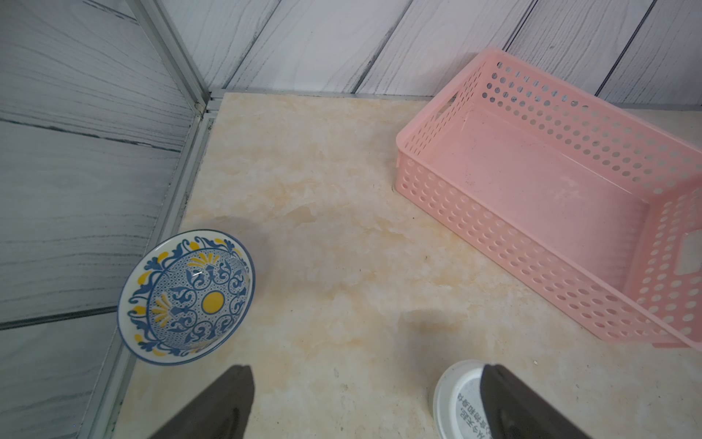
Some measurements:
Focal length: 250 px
Does the blue patterned bowl at (186, 297) appear somewhere other than right of the photo's centre?
yes
If the robot turns its camera a little to the right, does the blue patterned bowl at (186, 297) move toward the middle of the view?
no
